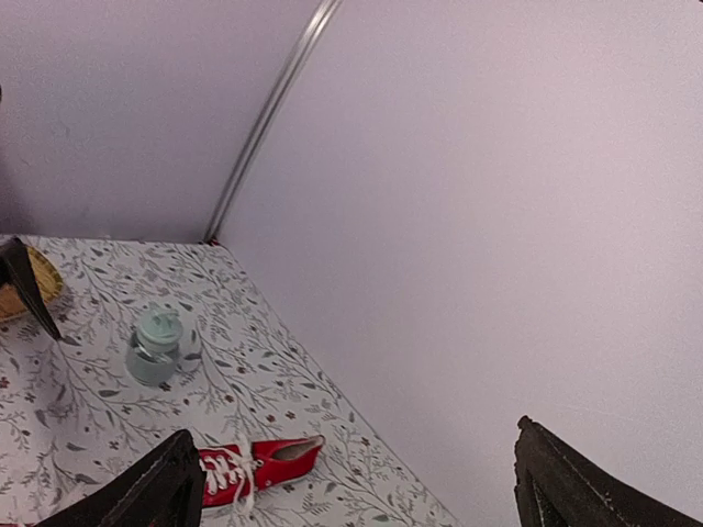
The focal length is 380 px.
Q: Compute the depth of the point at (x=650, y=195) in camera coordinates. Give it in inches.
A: 15.5 in
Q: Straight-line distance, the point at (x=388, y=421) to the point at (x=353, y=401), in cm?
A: 8.4 cm
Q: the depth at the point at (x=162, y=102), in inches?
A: 26.1 in
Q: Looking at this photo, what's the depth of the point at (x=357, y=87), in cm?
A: 70.2 cm
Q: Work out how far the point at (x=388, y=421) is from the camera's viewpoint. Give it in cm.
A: 64.2 cm
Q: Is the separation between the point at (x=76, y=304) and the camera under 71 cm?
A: yes
